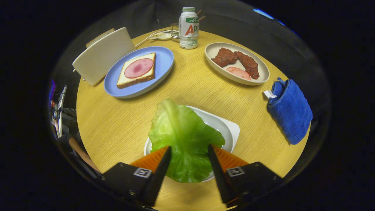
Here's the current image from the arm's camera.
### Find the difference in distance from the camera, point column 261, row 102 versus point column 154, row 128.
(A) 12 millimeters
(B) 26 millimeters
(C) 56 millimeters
(C)

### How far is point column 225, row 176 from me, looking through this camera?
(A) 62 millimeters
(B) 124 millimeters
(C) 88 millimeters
(A)

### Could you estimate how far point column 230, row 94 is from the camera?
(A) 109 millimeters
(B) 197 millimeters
(B)

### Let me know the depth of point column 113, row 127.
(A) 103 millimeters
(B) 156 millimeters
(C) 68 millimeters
(B)

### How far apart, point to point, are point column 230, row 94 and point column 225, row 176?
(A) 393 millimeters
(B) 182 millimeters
(B)

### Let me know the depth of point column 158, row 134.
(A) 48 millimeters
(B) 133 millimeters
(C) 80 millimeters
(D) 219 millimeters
(B)

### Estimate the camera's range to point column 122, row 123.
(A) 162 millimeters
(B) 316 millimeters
(A)

